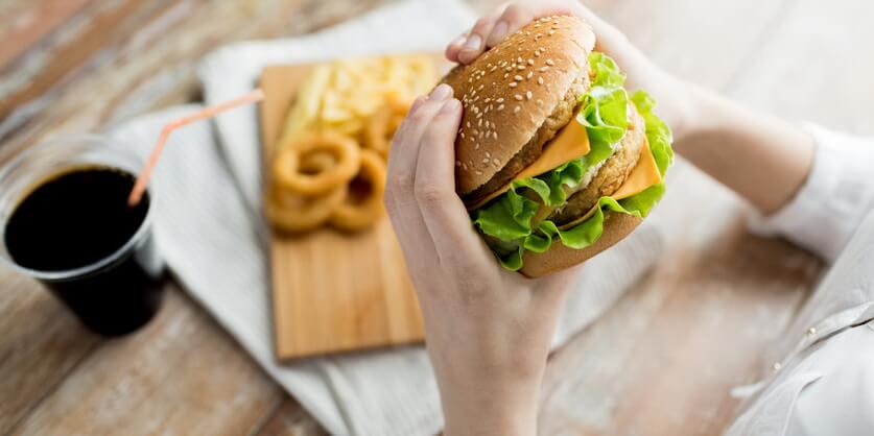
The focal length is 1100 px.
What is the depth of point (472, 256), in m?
0.510
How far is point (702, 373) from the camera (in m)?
0.640
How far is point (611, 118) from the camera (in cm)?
51.3
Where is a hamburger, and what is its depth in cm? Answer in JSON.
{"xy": [554, 147], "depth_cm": 52.0}
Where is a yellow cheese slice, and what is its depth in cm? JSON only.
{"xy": [549, 158], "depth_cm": 51.8}
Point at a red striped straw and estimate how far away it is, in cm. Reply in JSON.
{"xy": [176, 125], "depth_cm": 61.2}
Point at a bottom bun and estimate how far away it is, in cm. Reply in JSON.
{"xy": [583, 255], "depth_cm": 52.7}
